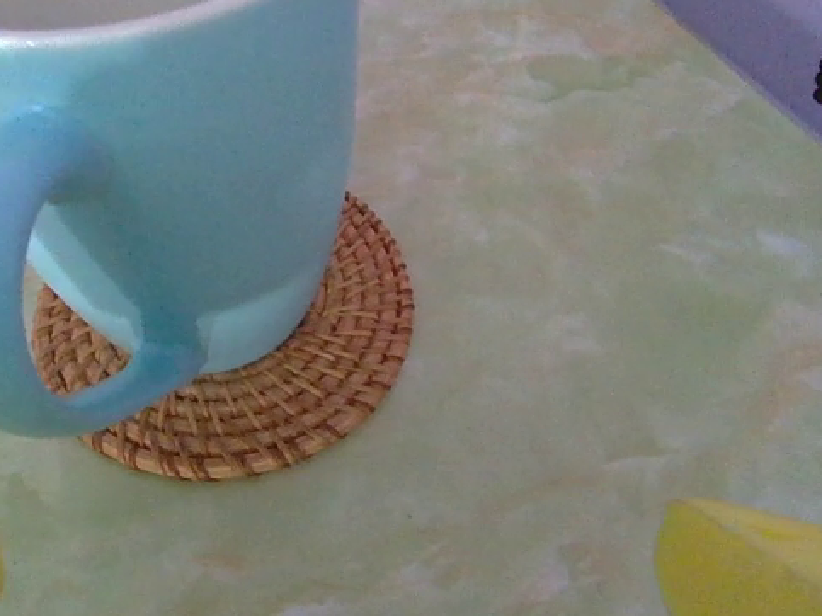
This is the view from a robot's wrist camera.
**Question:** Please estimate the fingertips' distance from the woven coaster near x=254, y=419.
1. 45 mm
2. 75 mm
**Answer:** 2.

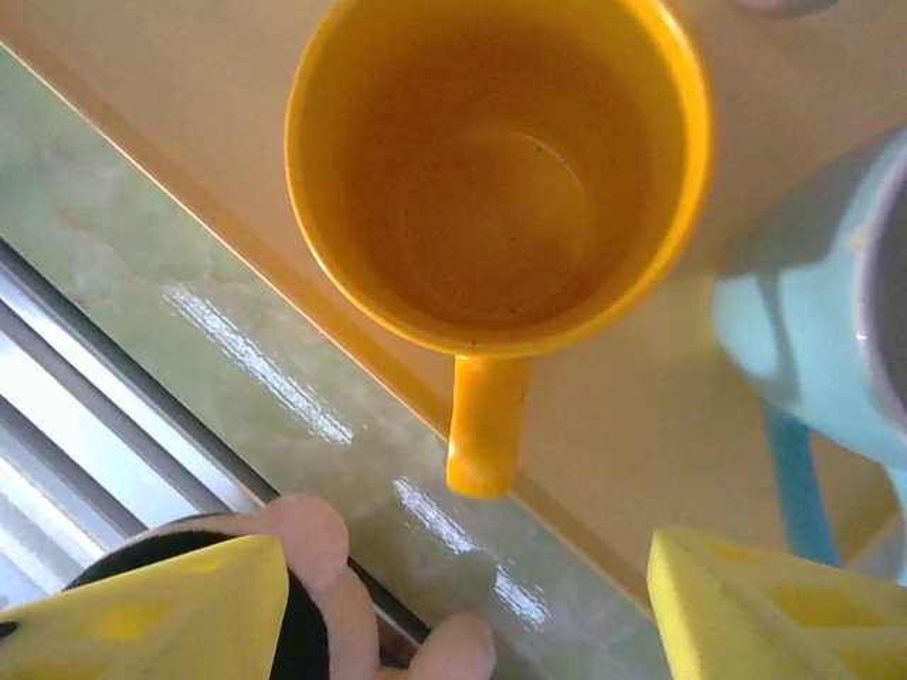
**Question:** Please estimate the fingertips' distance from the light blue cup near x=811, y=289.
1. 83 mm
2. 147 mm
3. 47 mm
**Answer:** 1.

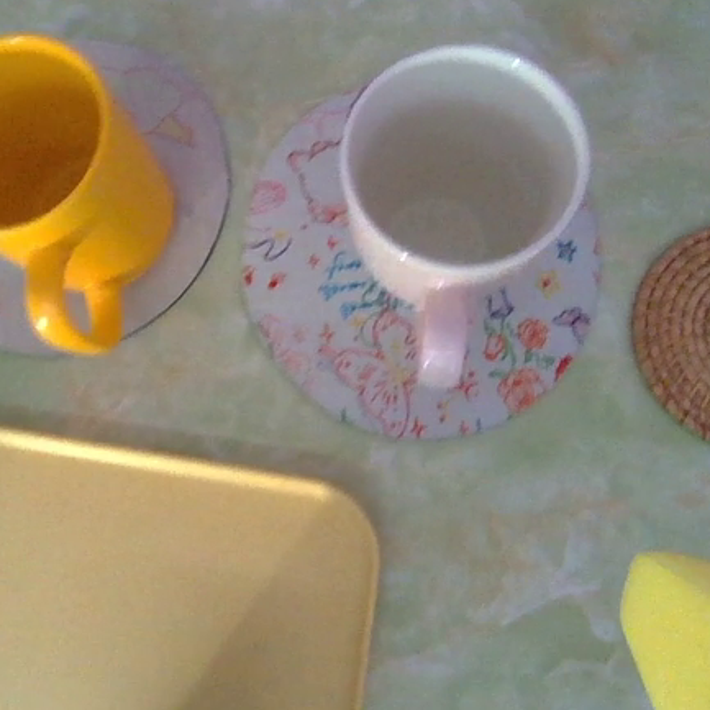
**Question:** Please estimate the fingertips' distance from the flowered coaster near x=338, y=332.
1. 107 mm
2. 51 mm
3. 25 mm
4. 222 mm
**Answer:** 4.

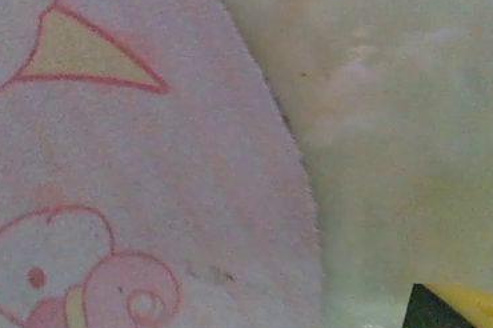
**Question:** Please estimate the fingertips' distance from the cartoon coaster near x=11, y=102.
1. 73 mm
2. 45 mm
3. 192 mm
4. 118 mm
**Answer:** 2.

